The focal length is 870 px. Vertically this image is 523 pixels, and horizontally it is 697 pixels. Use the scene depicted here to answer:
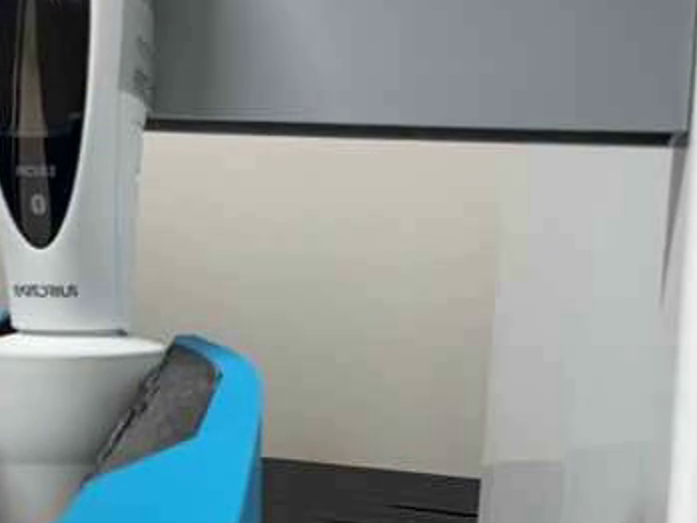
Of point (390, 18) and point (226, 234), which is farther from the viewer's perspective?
point (226, 234)

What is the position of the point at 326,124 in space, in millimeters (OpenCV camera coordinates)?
(-5, -29, 185)

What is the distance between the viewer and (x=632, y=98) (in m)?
0.17

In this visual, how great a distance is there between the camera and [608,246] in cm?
31.0

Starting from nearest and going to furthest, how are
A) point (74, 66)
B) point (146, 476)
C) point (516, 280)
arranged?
point (146, 476) < point (74, 66) < point (516, 280)

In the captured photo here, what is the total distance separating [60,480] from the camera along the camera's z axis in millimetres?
121

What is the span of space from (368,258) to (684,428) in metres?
0.71

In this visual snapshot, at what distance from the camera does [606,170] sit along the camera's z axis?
0.31m

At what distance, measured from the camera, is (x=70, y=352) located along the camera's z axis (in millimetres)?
121

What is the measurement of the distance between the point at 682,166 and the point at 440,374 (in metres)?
0.71

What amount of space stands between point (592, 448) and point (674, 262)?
168 mm

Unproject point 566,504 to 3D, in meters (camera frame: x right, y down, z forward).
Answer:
(0.088, 0.098, 0.352)

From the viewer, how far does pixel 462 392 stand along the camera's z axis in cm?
87.1

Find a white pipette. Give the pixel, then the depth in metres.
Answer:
(66, 64), 0.126 metres

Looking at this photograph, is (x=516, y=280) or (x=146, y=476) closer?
(x=146, y=476)

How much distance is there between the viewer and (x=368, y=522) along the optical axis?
2.137 ft

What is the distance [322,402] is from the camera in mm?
912

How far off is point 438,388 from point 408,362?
40 mm
